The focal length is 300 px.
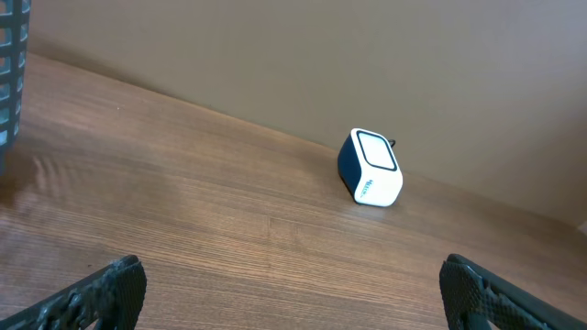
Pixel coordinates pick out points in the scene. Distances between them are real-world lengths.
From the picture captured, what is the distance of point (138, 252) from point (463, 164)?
28.00 inches

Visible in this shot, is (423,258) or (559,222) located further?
(559,222)

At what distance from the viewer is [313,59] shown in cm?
56.0

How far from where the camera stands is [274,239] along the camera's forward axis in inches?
14.05

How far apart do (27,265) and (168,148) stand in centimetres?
22.6

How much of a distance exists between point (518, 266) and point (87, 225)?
26.06 inches

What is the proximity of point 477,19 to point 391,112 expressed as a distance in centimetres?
22.1

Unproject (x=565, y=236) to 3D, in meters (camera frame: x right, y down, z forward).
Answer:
(0.693, 0.182, 0.753)

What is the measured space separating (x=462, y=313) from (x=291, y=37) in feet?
1.748

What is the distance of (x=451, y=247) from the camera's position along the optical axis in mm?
497

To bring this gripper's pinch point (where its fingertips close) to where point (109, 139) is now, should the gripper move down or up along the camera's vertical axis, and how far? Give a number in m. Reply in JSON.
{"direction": "up", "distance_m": 0.069}

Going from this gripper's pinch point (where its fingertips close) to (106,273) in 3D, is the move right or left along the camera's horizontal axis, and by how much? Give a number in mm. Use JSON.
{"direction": "left", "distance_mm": 49}

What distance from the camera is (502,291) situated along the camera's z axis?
0.226 ft

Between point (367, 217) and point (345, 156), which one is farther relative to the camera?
point (345, 156)

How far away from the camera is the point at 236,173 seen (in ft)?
1.448

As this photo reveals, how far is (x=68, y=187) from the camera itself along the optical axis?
1.008ft

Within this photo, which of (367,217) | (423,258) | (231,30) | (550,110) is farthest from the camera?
(550,110)

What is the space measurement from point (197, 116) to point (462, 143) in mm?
582

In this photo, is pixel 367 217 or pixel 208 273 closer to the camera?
pixel 208 273

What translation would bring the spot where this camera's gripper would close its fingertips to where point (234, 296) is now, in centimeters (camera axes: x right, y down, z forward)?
(-5.5, 8.7, 18.0)

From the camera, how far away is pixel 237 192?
407 mm

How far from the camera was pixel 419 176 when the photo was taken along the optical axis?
72.2 centimetres

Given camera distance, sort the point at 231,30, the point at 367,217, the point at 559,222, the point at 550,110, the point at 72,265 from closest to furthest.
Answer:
1. the point at 72,265
2. the point at 367,217
3. the point at 231,30
4. the point at 550,110
5. the point at 559,222

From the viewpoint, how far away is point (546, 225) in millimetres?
772

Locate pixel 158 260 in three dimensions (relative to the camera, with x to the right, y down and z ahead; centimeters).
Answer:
(-12.7, 8.9, 27.7)

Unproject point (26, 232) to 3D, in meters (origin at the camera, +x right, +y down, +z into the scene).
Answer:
(-0.229, 0.057, 0.252)

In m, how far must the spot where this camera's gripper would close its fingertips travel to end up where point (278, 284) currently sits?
0.228
